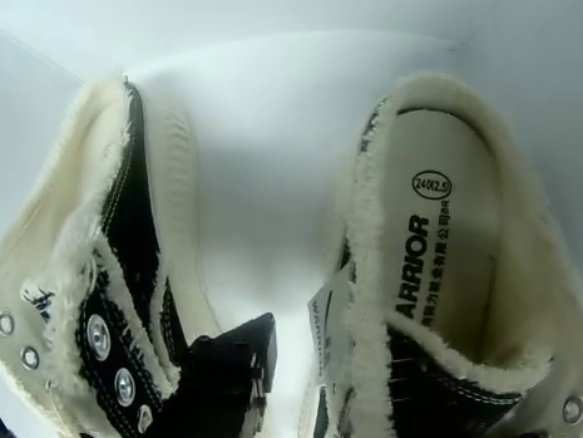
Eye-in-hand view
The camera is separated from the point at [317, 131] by 13.0 cm.
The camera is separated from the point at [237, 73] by 13.7 cm.
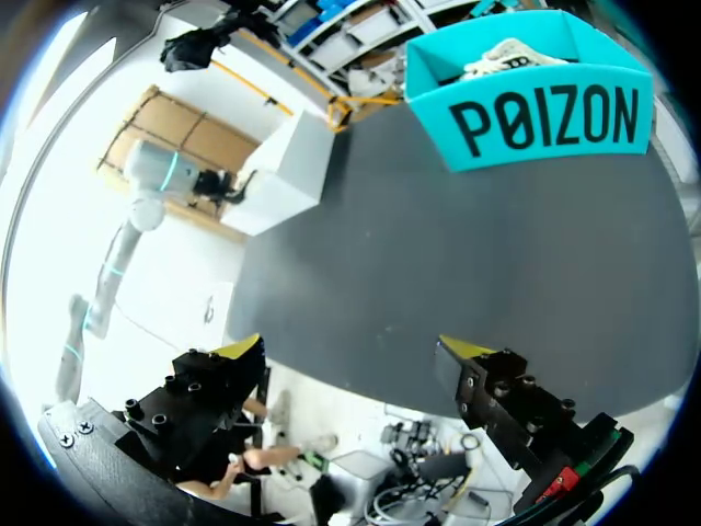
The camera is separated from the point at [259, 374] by 9.9 cm.
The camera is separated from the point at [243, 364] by 8.4 cm.
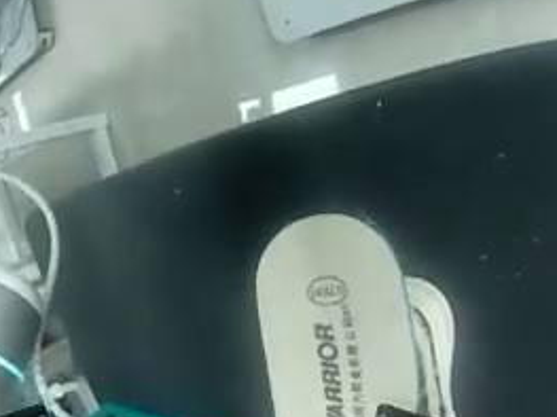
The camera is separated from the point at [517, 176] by 29.1 cm.
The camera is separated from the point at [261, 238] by 41.9 cm.
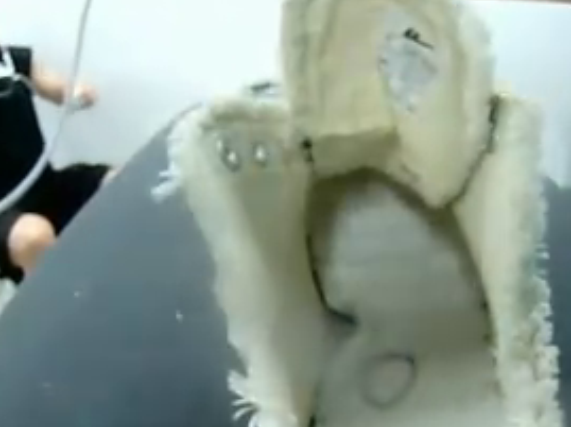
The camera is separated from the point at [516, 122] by 9.9 cm.
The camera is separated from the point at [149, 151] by 47.4 cm.
